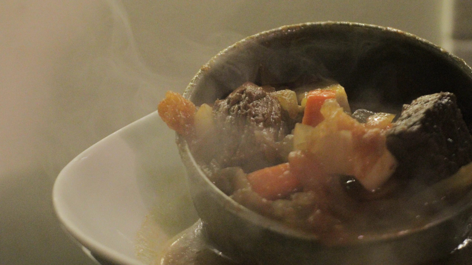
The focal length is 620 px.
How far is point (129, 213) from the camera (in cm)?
27.4
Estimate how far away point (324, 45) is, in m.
0.278
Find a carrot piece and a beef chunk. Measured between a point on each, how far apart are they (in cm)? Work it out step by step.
Carrot piece: pixel (273, 181), depth ≈ 22.1 cm
Beef chunk: pixel (248, 128), depth ≈ 24.0 cm
Gap across the image ≈ 2.1 cm
Depth gap = 24.0 - 22.1 = 1.9 cm
Distance = sqrt(gap across the image^2 + depth gap^2) = sqrt(2.1^2 + 1.9^2) = 2.8 cm
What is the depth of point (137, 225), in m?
0.270
